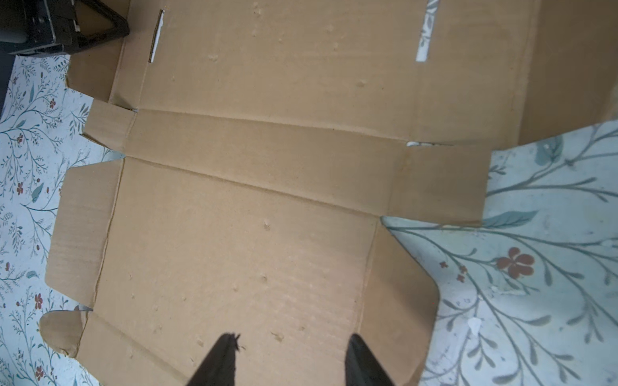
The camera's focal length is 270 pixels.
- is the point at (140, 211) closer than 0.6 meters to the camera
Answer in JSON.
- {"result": true}
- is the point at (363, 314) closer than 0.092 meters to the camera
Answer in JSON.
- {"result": false}
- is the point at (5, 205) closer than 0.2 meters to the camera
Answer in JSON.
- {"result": false}
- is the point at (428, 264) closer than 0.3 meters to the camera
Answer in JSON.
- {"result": true}
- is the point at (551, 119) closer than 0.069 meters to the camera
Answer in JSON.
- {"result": false}
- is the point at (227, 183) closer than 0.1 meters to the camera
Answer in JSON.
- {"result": false}
